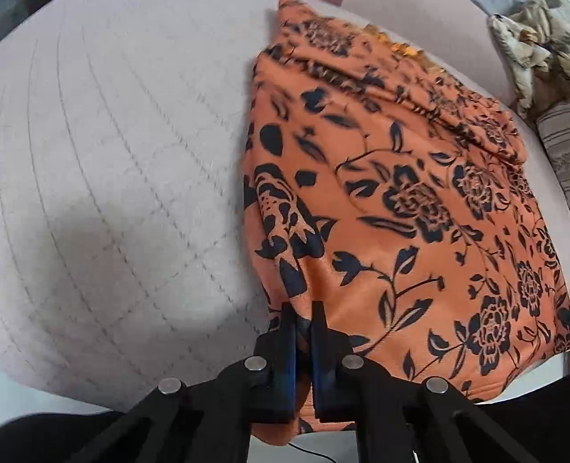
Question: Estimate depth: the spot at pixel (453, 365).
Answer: 15.6 centimetres

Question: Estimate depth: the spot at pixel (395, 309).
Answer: 15.7 centimetres

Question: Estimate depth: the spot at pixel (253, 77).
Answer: 22.2 centimetres

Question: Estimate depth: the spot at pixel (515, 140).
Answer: 33.0 centimetres

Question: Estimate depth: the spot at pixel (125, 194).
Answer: 14.6 centimetres

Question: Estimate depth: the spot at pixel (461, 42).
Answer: 48.1 centimetres

